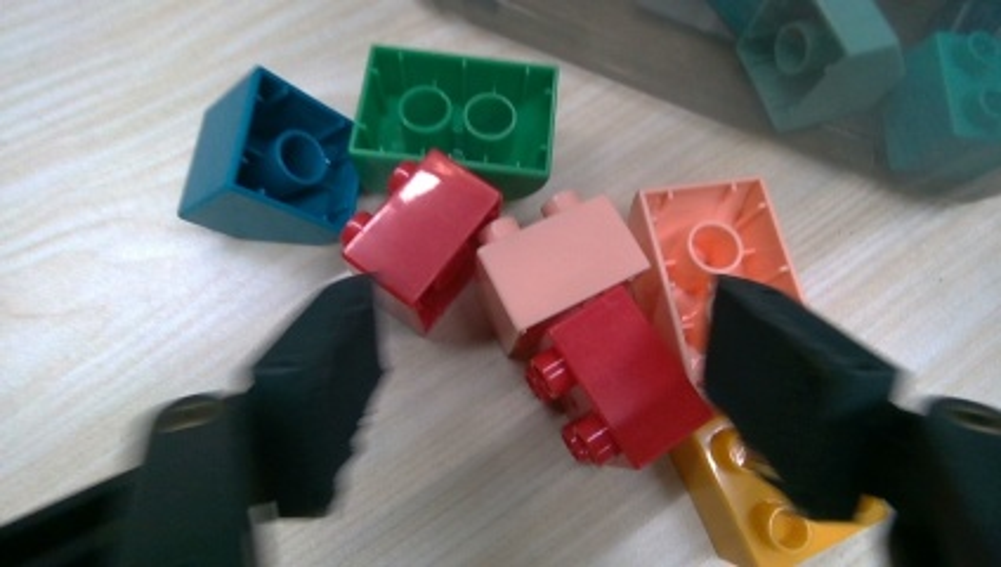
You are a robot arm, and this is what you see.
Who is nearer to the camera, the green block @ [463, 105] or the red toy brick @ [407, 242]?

That would be the red toy brick.

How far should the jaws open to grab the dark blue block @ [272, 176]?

It's about 40 mm across.

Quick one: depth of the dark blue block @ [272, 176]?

121 mm, roughly.

